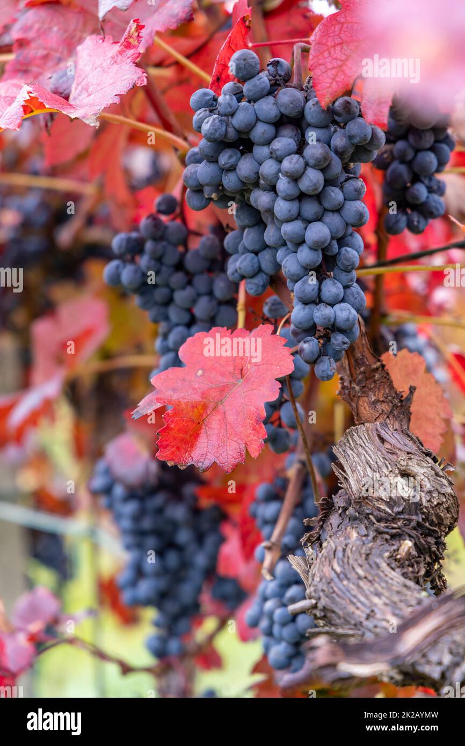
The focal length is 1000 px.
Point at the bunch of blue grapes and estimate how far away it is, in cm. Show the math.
Location: (289, 195)
Opposite edges: (242, 49), (334, 374)
Size in pixels = sqrt((334 - 242)^2 + (374 - 49)^2) = 338 px
True size ≈ 17.9 cm
Distance = focal length * true size / size in pixels = 1000 * 17.9 / 338 = 53.0 cm
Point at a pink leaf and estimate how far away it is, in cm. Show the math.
Location: (219, 397)
Opposite edges: (172, 462), (269, 325)
Size in pixels = sqrt((269 - 172)^2 + (462 - 325)^2) = 168 px
True size ≈ 9.3 cm
Distance = focal length * true size / size in pixels = 1000 * 9.3 / 168 = 55.4 cm
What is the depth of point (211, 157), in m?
0.54
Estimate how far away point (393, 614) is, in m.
0.46
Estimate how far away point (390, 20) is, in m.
0.55
